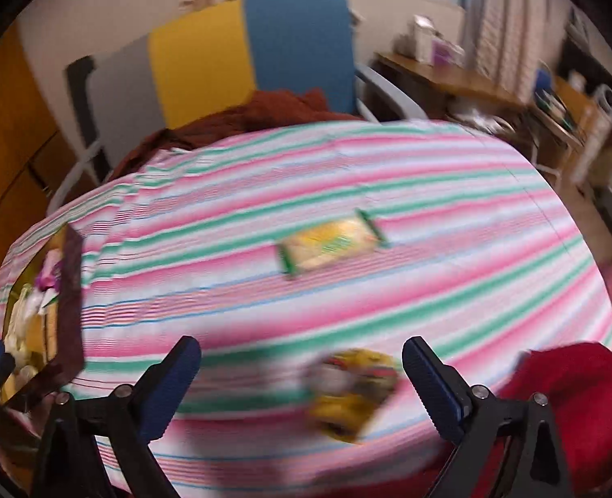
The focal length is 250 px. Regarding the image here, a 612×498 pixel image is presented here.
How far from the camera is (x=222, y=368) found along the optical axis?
20.3cm

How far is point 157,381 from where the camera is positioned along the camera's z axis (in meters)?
0.065

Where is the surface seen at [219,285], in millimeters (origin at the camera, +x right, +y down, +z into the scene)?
(-94, 39, 259)

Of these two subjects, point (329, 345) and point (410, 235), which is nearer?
point (329, 345)

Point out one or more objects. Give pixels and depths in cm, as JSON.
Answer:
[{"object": "yellow packet", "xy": [353, 391], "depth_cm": 13.8}]

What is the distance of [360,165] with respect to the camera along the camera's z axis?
0.359 m

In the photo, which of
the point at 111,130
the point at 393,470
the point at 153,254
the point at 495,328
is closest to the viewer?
the point at 393,470

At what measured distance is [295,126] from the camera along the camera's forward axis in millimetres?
431

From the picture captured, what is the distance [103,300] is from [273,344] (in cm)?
24.8

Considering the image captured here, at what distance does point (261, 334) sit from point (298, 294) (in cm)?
5.4

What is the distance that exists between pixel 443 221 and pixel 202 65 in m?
0.924

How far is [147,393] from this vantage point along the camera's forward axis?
58 millimetres

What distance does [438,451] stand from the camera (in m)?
0.138

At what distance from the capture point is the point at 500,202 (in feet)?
0.995

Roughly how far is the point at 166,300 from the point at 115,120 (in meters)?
1.026

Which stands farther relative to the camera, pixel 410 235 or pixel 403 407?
pixel 410 235

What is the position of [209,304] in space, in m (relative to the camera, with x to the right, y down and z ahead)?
(-0.101, 0.058, 0.245)

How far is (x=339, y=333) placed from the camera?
0.218 meters
